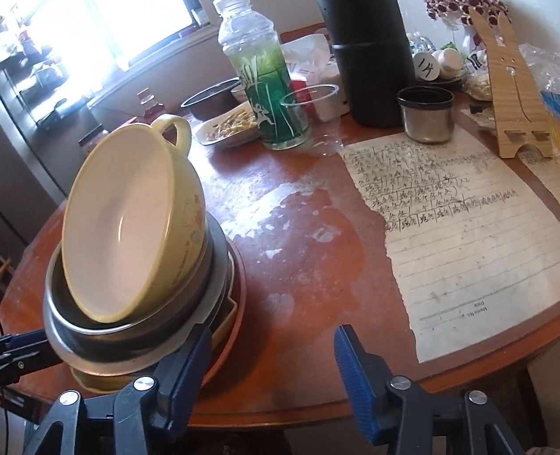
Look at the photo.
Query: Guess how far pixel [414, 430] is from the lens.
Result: Around 1.9 in
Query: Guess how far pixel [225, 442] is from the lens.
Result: Around 10.3 in
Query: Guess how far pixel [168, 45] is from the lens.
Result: Around 45.0 in
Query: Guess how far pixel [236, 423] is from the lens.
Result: Around 5.2 in
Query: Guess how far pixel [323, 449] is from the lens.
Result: Around 21.3 in
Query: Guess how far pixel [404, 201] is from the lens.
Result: Around 8.6 in
